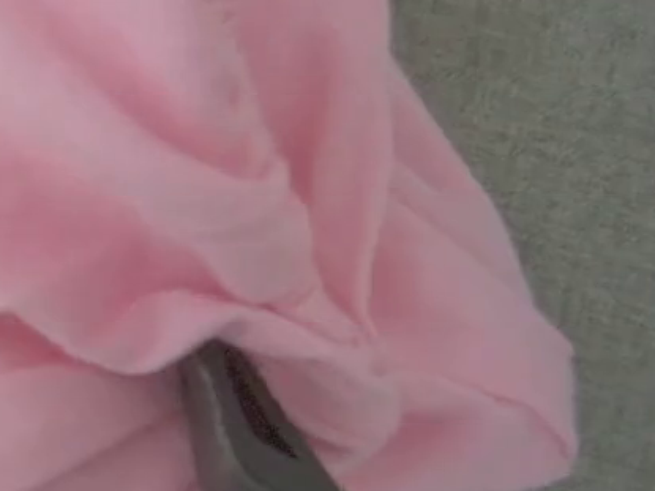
If I'm looking through this camera, how far away is the spot at pixel column 467, row 114? 0.144 metres.
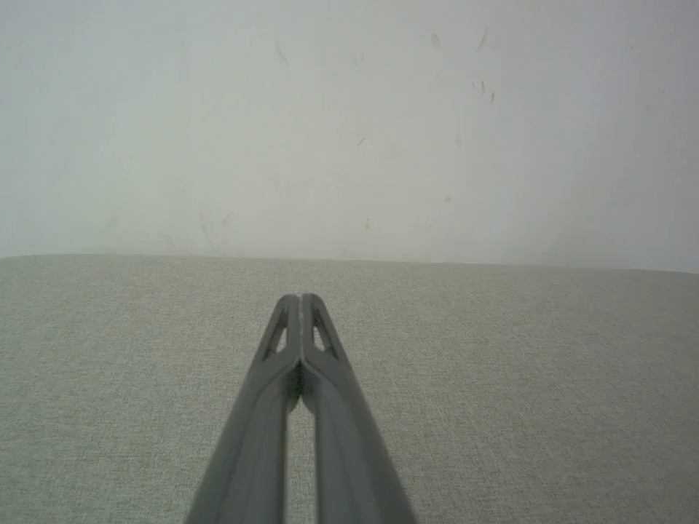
If I'm looking through this camera, how far away is the spot at pixel column 473, row 339? 0.318 metres.
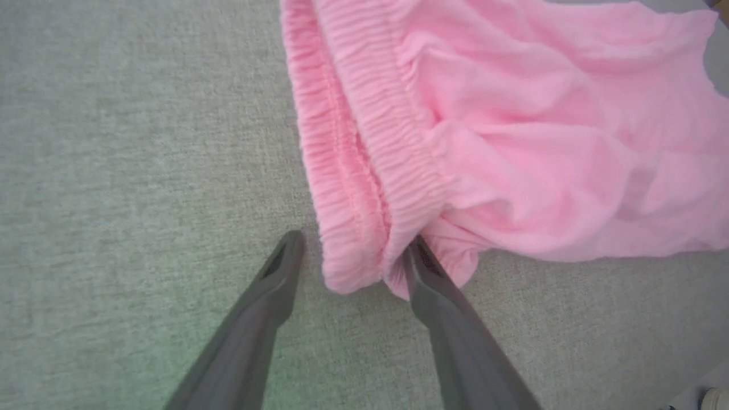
If I'm looking through this camera, how far away is the spot at pixel column 664, row 277? 0.143 metres.
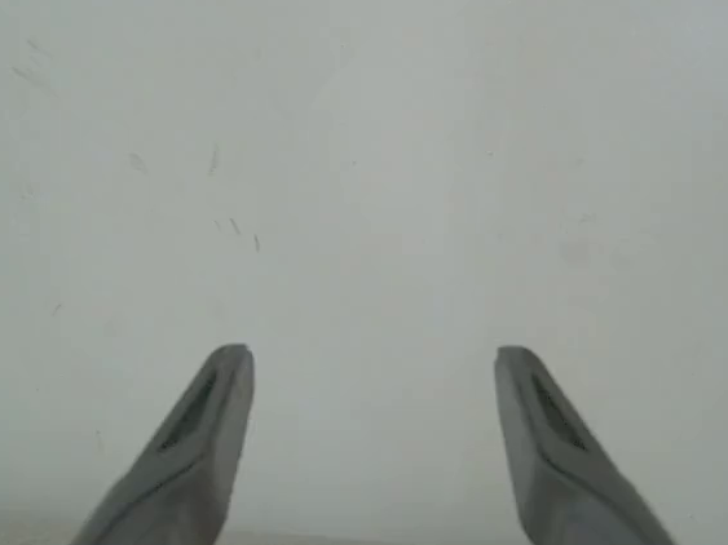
If I'm looking through this camera, how far away is the spot at pixel column 60, row 304? 0.561 metres.
